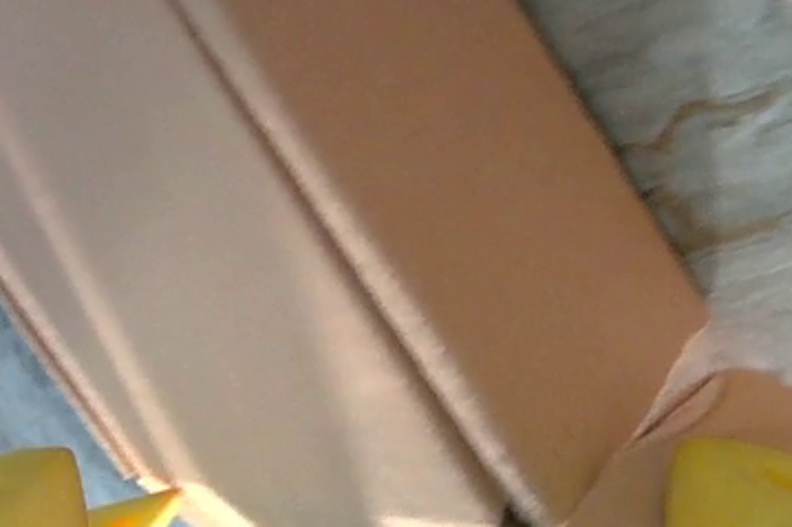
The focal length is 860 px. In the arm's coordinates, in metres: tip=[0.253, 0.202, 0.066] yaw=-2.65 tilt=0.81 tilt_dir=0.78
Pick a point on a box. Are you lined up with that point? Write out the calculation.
Box: pixel (243, 124)
Where the gripper would land if lowered vertically: (422, 444)
Error right in the picture ≈ -0.026 m
Error up in the picture ≈ 0.032 m
Picture right, in the arm's axes = (cos(yaw), sin(yaw)) = (cos(-2.65), sin(-2.65)) = (-0.882, -0.472)
Picture up, in the arm's axes = (-sin(yaw), cos(yaw)) = (0.472, -0.882)
Move = error right × picture right + error up × picture up = -0.026 × (-0.882, -0.472) + 0.032 × (0.472, -0.882) = (0.038, -0.016) m
Goal = tip + move = (0.253, 0.202) + (0.038, -0.016) = (0.291, 0.186) m
Distance to move = √(0.038² + (-0.016)²) = 0.041 m
Lined up (within 0.02 m)? 0.041 ≥ 0.02, so no
